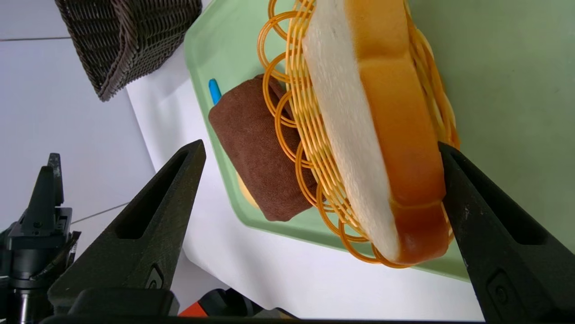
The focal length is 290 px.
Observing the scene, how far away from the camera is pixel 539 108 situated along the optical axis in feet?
0.463

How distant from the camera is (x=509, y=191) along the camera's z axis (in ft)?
0.530

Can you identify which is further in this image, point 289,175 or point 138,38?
point 138,38

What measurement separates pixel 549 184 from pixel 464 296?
0.329 ft

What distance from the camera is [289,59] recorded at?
7.75 inches

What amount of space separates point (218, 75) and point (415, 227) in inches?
12.64

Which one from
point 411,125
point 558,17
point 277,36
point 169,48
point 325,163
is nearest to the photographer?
point 411,125

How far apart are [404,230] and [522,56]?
0.112 m

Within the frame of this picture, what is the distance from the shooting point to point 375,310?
27.8 centimetres

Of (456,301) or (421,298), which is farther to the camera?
(421,298)

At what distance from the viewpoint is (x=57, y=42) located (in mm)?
645

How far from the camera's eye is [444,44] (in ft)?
0.537

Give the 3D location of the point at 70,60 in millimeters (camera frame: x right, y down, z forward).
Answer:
(-503, -236, 661)

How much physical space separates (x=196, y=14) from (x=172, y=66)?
0.146 metres

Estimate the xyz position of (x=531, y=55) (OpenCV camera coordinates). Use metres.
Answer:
(0.115, -0.052, 0.138)

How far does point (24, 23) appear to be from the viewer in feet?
1.978

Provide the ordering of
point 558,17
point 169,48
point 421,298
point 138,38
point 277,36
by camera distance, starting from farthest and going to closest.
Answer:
point 169,48 → point 138,38 → point 277,36 → point 421,298 → point 558,17

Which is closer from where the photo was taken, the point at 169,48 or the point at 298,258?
the point at 298,258

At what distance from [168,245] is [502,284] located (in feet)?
0.296

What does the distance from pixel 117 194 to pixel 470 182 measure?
30.98 inches

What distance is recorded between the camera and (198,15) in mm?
351

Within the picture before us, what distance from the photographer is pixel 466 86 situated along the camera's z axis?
0.531 feet

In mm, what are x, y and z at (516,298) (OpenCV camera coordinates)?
(53, 32, 68)
